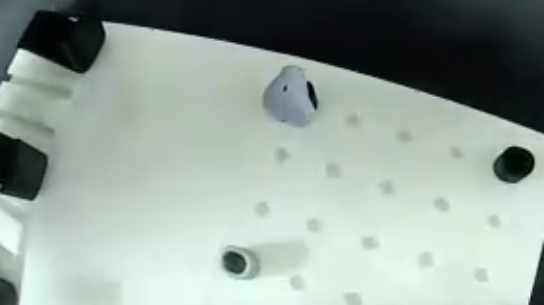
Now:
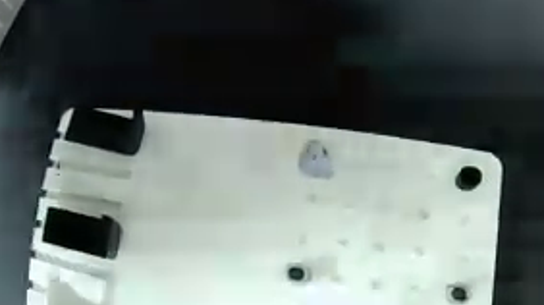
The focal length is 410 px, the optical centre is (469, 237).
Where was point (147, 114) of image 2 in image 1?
[110, 26]
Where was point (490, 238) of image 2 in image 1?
[532, 252]
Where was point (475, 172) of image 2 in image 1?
[525, 158]
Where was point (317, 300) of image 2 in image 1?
[267, 303]
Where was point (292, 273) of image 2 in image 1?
[229, 259]
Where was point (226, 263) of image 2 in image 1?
[157, 229]
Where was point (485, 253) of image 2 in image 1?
[520, 272]
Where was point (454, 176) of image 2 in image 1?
[494, 158]
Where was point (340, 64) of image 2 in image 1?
out of view
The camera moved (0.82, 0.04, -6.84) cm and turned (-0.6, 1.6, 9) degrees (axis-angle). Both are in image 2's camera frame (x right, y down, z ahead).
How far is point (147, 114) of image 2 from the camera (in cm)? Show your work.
Same point in image 1: (110, 26)
Lens distortion: too large to triangulate
Estimated depth: about 17.8 cm
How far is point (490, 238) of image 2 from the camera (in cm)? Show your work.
Same point in image 1: (532, 252)
Lens distortion: small
Without the rotation = (532, 252) rotated by (0.6, -1.6, -9) degrees = (522, 239)
Parallax in x = 522 - 490 = 32 px
Pixels from centre = 522 - 469 = 53 px
Depth = (focal length * move right - pixels from centre * move ahead) / parallax = (410 * 0.82 - 53 * (-6.84)) / 32 = (336.2 - (-362.52)) / 32 = 698.72 / 32 = 21.8 cm
